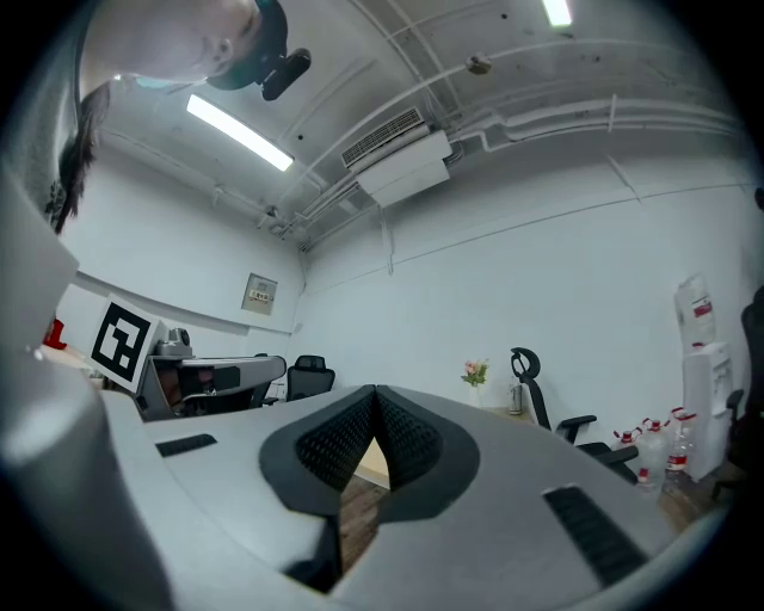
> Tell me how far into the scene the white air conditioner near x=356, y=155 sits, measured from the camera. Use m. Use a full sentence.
Looking through the camera, the white air conditioner near x=356, y=155 is about 1.478 metres away.
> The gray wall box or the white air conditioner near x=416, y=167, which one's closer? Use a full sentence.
Of the white air conditioner near x=416, y=167 and the gray wall box, nearest the camera position is the white air conditioner.
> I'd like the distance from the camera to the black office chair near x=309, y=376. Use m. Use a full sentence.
The distance between the lens and the black office chair near x=309, y=376 is 1.769 metres.
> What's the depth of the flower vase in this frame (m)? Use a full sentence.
By my estimate, the flower vase is 0.815 metres from the camera.
